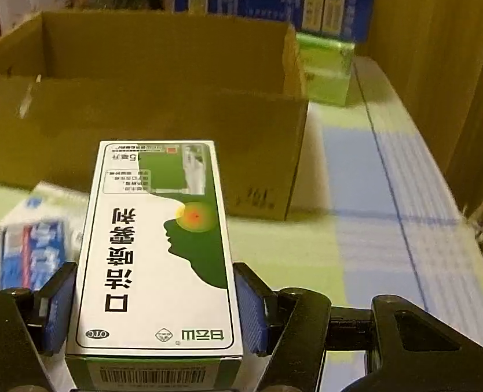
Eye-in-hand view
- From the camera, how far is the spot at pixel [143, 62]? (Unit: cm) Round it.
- 53 centimeters
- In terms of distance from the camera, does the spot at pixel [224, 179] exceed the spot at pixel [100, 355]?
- yep
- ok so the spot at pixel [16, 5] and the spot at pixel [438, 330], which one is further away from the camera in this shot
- the spot at pixel [16, 5]
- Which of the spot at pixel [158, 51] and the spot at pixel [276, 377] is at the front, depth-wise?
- the spot at pixel [276, 377]
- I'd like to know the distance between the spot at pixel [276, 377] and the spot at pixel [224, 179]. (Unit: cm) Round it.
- 33 centimeters
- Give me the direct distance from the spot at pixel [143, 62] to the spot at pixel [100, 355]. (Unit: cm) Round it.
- 50 centimeters
